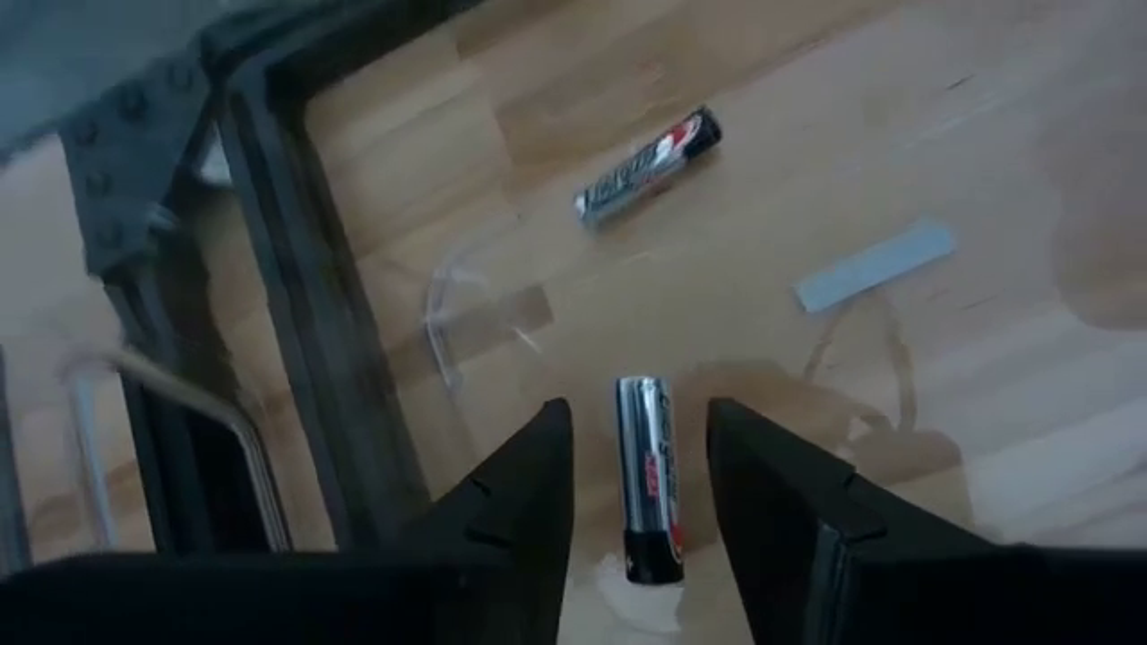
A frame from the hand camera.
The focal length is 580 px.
Input: What depth does the camera see the stray battery at (642, 172) at in centimetres?
Output: 15.8 centimetres.
Input: check: width of the slim battery at (642, 391) < 2.8 centimetres?
Output: Yes.
Input: Let me know the length of the slim battery at (642, 391). I need it in centimetres.
Output: 4.9 centimetres.
Input: What's the depth of the slim battery at (642, 391) in this frame in centimetres?
Output: 14.2 centimetres.
